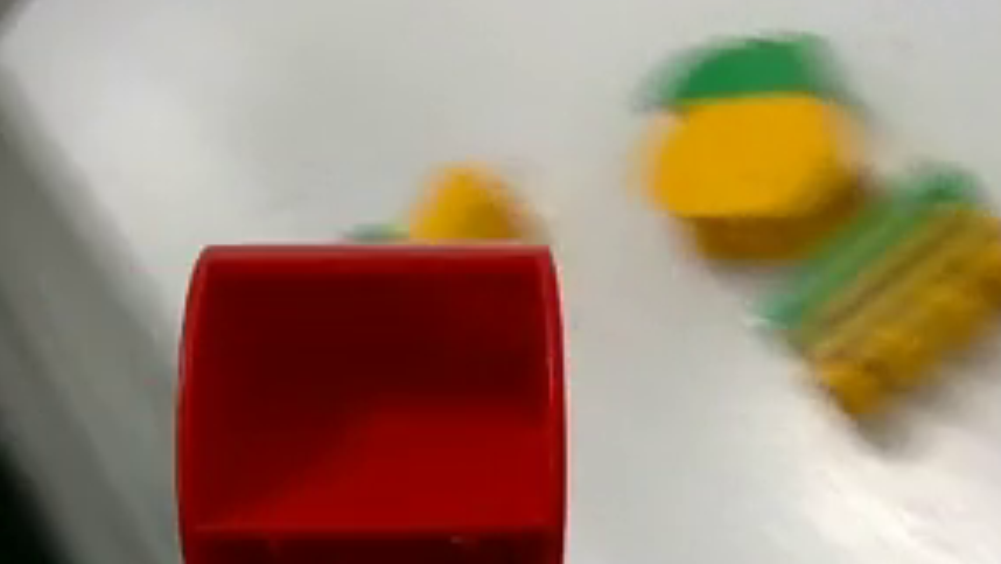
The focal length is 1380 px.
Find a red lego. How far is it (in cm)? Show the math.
Pixel: (365, 390)
Endpoints: (180, 535), (561, 535)
Span in pixels = 561 - 180 = 381 px
Real span ≈ 3.3 cm
Distance = focal length * real span / span in pixels = 1380 * 3.3 / 381 = 12.0 cm
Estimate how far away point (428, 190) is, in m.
0.50
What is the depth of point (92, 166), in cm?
62.7
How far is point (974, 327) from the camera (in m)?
0.35
